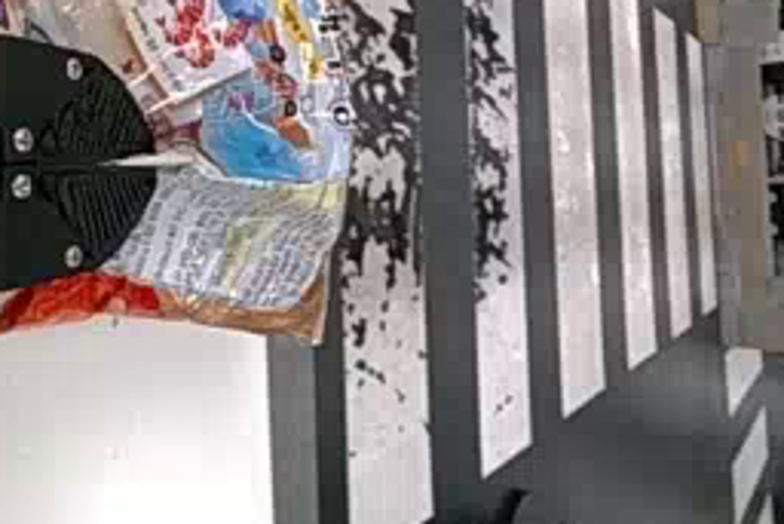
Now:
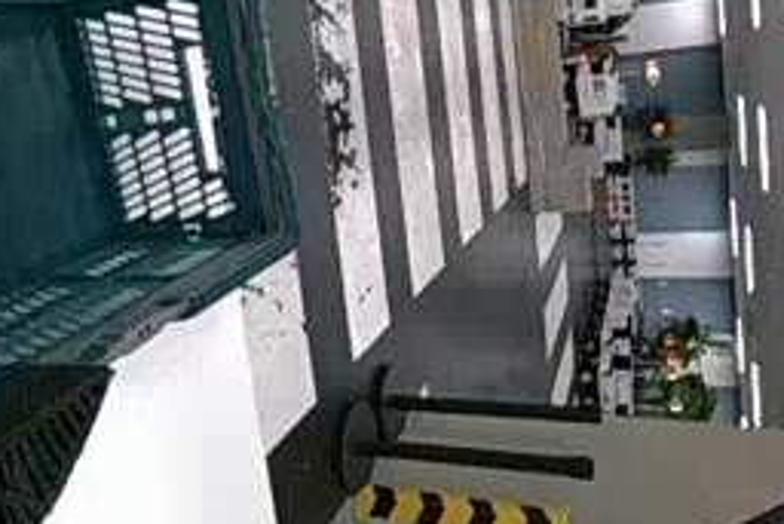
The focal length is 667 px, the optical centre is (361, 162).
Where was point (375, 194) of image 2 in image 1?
[525, 294]
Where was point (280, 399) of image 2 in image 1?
[387, 507]
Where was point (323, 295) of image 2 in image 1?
[453, 395]
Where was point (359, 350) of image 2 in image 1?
[491, 467]
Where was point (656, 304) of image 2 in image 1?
out of view
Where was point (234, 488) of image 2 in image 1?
out of view
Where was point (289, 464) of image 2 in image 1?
out of view
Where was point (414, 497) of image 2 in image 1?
out of view
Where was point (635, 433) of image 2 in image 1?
out of view
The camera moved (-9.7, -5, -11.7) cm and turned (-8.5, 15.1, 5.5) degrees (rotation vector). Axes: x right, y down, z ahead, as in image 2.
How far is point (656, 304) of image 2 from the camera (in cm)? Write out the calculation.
Match in image 1: out of view, so can't triangulate
Depth by eye: about 1381.7 cm
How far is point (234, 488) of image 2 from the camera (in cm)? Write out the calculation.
Match in image 1: out of view, so can't triangulate
Depth by eye: about 63.0 cm
